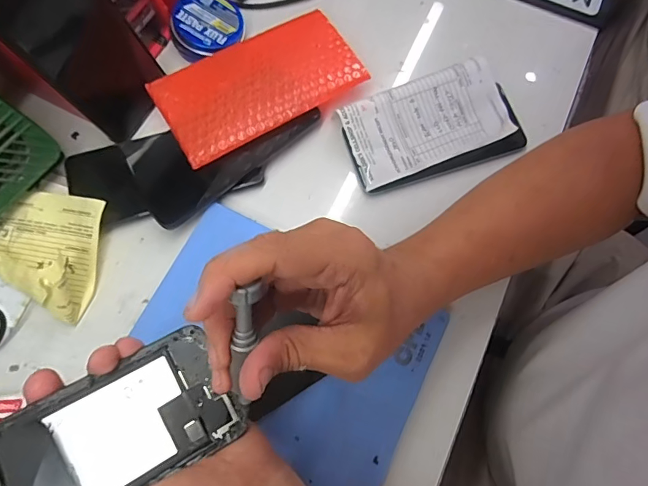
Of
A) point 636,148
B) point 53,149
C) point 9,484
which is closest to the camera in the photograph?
point 9,484

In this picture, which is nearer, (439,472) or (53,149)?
(439,472)

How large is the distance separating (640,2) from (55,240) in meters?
0.839

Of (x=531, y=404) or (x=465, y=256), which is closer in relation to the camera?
(x=465, y=256)

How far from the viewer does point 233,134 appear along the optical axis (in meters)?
0.377

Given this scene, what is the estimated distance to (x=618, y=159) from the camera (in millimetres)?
304

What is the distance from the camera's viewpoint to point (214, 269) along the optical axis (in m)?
0.199

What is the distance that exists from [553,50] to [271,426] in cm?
45.9

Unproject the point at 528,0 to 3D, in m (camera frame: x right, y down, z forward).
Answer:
(0.217, -0.256, 0.446)

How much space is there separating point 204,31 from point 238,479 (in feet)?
1.205

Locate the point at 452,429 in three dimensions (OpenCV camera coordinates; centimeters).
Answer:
(10.2, 14.6, 33.9)

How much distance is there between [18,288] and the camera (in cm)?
36.9

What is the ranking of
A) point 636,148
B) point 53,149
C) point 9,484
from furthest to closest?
point 53,149 → point 636,148 → point 9,484

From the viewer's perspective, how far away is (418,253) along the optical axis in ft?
0.930

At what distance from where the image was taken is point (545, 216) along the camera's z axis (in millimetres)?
298

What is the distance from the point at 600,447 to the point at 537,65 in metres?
0.383

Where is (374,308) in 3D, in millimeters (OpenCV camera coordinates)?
(28, 35, 233)

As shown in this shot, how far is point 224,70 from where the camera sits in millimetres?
395

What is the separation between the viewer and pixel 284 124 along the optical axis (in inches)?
15.10

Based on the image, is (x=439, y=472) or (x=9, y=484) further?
(x=439, y=472)

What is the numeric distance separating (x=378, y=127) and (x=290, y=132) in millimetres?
78

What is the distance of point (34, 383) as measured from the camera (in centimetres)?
26.2

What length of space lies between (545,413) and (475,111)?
0.883 ft
